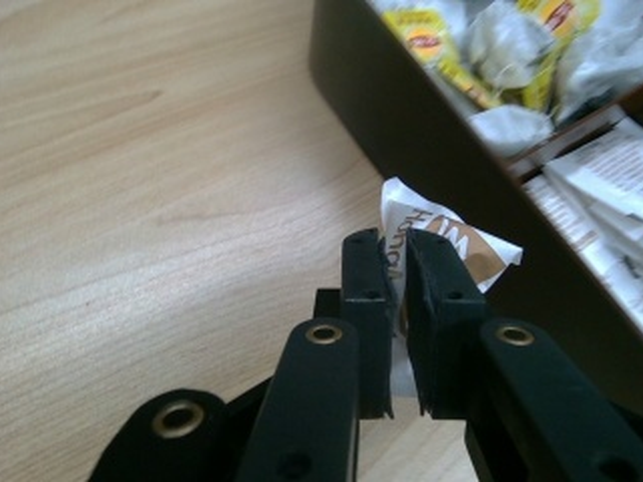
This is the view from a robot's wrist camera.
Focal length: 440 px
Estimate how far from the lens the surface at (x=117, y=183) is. 17.7 cm.
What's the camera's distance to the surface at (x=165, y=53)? 20.3 cm.
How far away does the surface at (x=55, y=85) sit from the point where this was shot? 19.0 cm.
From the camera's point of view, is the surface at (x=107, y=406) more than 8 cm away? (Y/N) Y.
